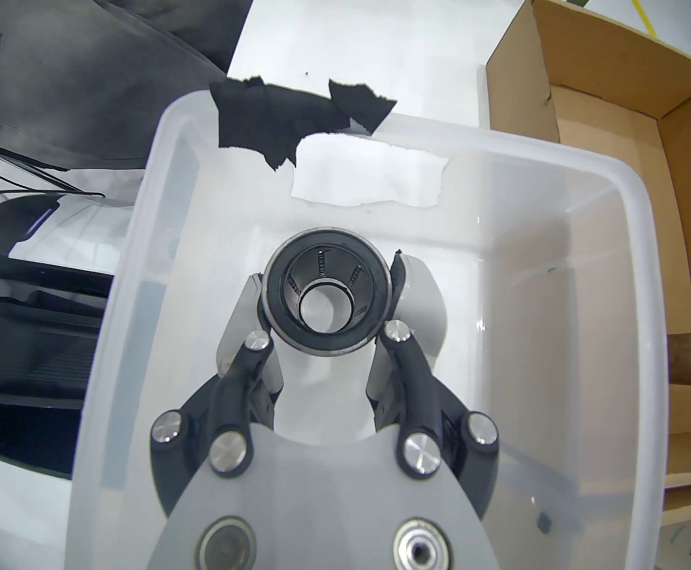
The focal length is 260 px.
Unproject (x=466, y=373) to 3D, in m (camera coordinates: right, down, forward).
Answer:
(0.088, 0.067, 0.172)

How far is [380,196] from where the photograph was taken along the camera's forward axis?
0.14 meters

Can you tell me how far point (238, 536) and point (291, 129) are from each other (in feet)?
0.40

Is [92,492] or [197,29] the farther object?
[197,29]

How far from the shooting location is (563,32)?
18.1 cm

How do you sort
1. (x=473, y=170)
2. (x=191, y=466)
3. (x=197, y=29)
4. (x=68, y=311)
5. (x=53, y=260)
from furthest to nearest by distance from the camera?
(x=68, y=311) → (x=53, y=260) → (x=197, y=29) → (x=473, y=170) → (x=191, y=466)

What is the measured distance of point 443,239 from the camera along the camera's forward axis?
0.596ft

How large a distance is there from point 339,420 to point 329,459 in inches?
4.64

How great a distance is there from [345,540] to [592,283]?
5.43 inches

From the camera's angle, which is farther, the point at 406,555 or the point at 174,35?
the point at 174,35

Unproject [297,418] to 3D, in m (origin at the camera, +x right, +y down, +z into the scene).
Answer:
(-0.025, 0.091, 0.162)

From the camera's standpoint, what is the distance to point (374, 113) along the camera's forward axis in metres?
0.09

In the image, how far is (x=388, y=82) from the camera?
0.722 feet

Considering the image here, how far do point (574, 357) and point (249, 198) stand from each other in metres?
0.19

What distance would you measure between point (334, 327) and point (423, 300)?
0.284 ft

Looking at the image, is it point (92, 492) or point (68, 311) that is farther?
point (68, 311)

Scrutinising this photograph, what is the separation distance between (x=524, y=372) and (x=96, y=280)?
1.893ft

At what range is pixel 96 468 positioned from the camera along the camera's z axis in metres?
0.07

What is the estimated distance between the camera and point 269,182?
5.49 inches

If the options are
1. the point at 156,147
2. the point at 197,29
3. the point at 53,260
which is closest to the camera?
the point at 156,147

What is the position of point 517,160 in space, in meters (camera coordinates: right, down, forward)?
(0.074, -0.047, 0.101)

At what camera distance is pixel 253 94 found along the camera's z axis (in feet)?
0.30

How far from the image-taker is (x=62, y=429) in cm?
41.0
